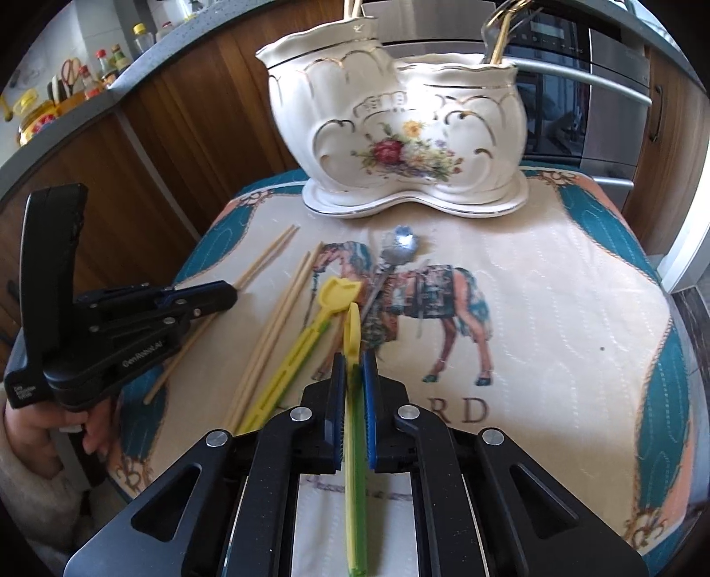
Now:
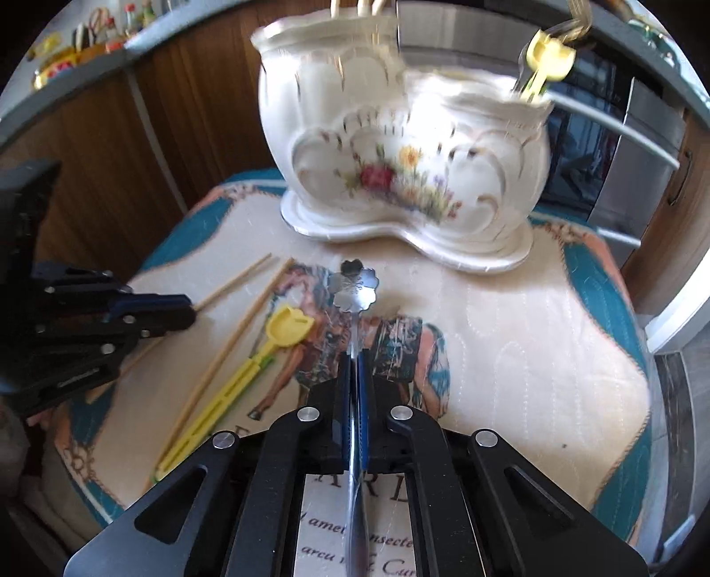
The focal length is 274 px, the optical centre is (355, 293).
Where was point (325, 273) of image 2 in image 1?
[356, 245]
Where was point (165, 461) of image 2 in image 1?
hidden
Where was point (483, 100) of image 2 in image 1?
[459, 73]
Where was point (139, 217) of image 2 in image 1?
[153, 247]
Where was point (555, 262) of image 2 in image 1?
[553, 202]
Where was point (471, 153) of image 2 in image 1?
[461, 116]
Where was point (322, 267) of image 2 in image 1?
[353, 241]
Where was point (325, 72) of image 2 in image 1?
[331, 71]
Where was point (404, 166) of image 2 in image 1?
[409, 137]
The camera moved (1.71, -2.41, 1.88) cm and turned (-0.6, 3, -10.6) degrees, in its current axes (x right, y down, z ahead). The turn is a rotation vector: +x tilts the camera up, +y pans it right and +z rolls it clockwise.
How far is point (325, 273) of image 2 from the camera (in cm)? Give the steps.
Match in image 1: (356, 245)
Lens distortion: small
Without the rotation = (356, 245) rotated by (0.6, -3, 10.6) degrees = (351, 242)
Parallax in y = 242 − 273 = -31 px
Pixels from centre = 242 − 293 = -51 px
Depth = (focal length × move down − pixels from centre × move ahead) / parallax = (274 × (-2.41) − (-51) × 1.88) / (-31) = (-660.34 − (-95.88)) / (-31) = -564.46 / (-31) = 18.2 cm
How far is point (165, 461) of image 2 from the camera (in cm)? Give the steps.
Match in image 1: hidden, so can't triangulate
Estimated depth ≈ 10.3 cm
